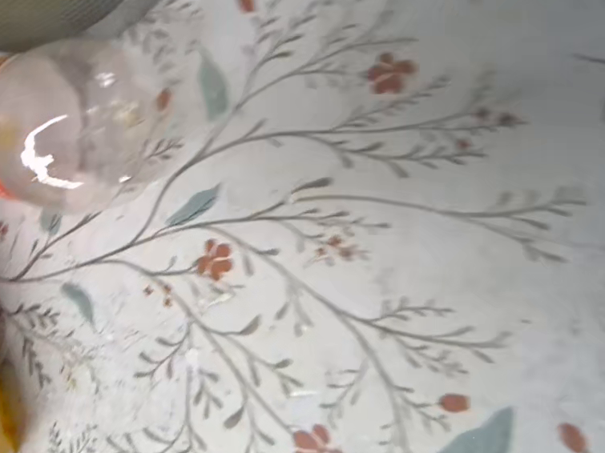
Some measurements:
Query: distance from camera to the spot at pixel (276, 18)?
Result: about 20.8 cm
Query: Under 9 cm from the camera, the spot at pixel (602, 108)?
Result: no
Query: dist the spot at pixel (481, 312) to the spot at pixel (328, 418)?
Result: about 6.1 cm
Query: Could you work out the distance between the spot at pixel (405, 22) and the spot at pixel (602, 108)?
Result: about 6.3 cm
